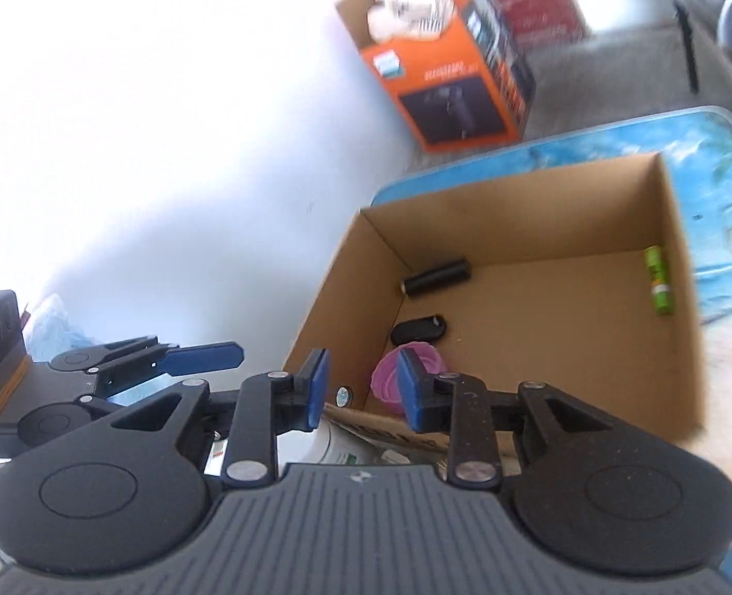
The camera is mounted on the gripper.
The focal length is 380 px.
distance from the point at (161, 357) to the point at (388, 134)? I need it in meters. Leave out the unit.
1.44
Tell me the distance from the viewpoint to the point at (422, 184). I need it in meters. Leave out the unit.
0.59
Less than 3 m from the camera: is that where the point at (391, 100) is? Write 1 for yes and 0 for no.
1
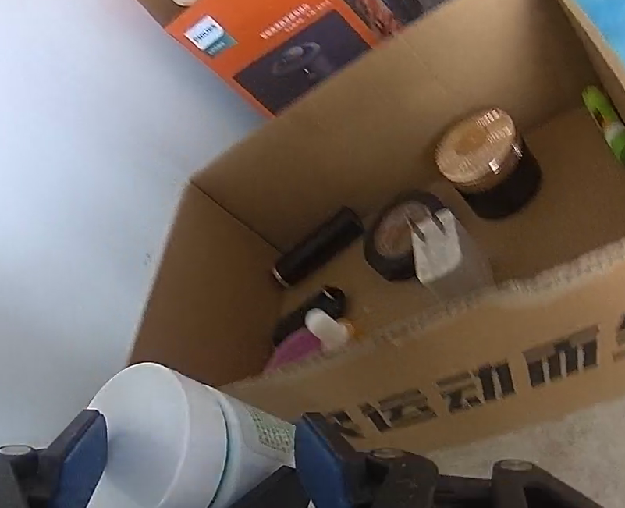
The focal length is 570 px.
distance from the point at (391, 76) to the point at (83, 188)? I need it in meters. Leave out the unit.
0.93
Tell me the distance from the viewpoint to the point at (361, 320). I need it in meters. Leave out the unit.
0.40
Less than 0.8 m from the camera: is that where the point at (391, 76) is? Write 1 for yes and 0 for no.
1
